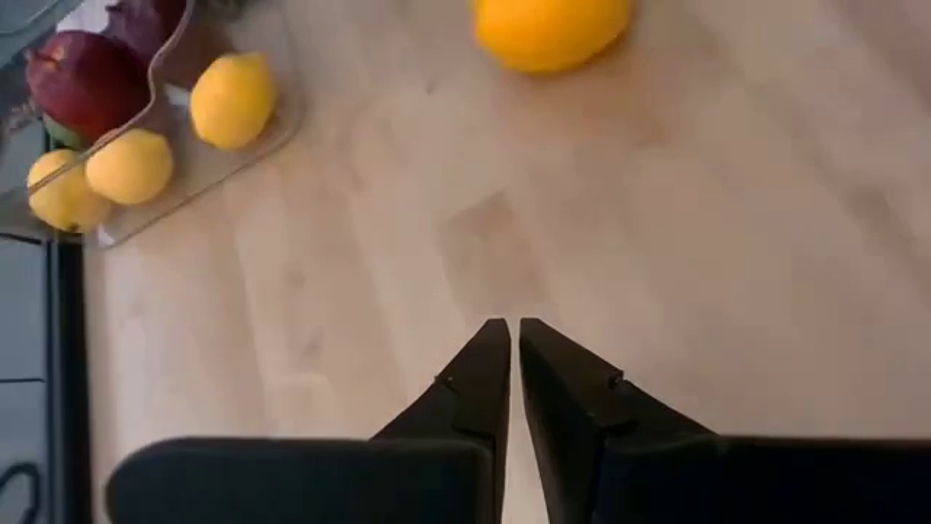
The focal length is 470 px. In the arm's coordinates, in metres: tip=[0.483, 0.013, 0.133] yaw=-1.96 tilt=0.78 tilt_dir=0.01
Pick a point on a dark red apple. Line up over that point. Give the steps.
Dark red apple: pixel (89, 86)
Where the gripper would land: (593, 395)
Error right in the picture ~ -0.315 m
Error up in the picture ~ 0.215 m
Picture right, in the arm's axes = (cos(yaw), sin(yaw)) = (cos(-1.96), sin(-1.96)) = (-0.379, -0.925)
Picture up, in the arm's axes = (-sin(yaw), cos(yaw)) = (0.925, -0.379)
Move = error right * picture right + error up * picture up = -0.315 * (-0.379, -0.925) + 0.215 * (0.925, -0.379) = (0.318, 0.210) m
Target = tip + move = (0.483, 0.013) + (0.318, 0.210) = (0.801, 0.223) m
Distance to move = sqrt(0.318**2 + 0.210**2) = 0.381 m
Lined up to begin with (within 0.02 m)? 0.381 >= 0.02, so no
